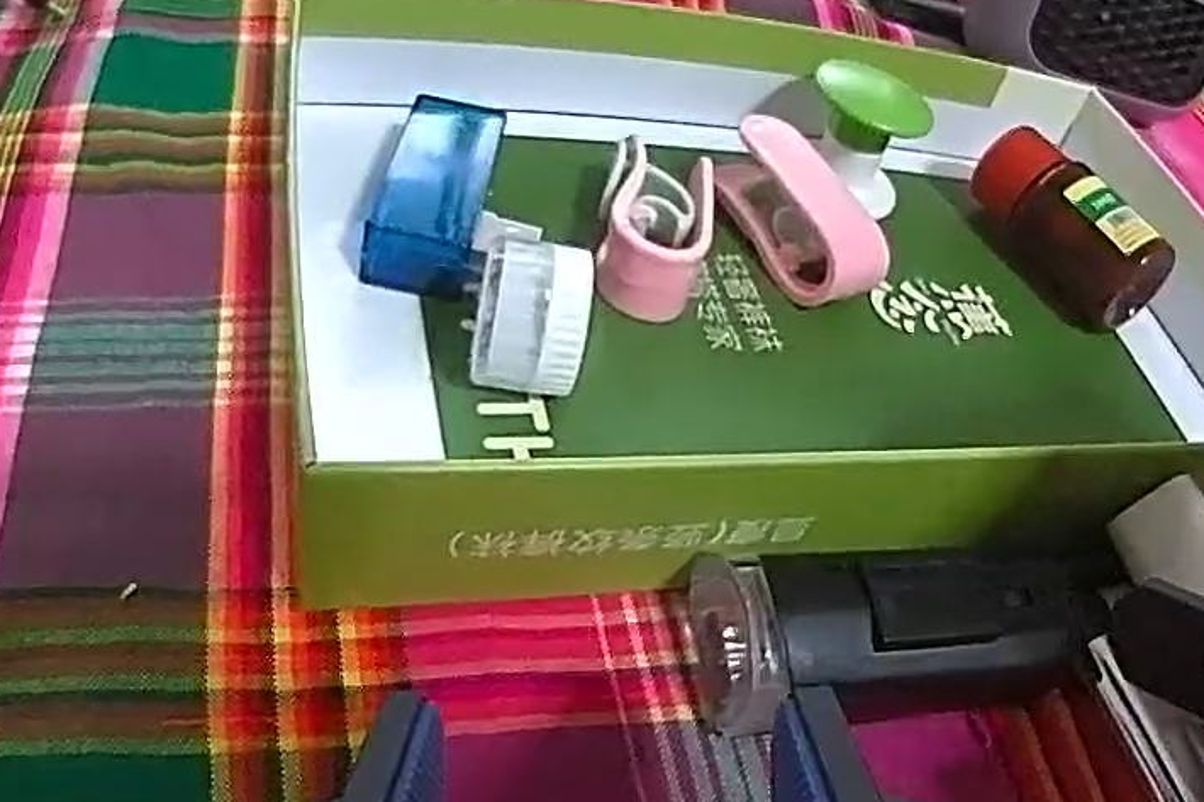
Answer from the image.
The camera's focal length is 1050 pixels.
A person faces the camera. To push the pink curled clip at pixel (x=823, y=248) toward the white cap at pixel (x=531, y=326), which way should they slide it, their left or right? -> right
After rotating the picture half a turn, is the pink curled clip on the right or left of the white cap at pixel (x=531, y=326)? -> left
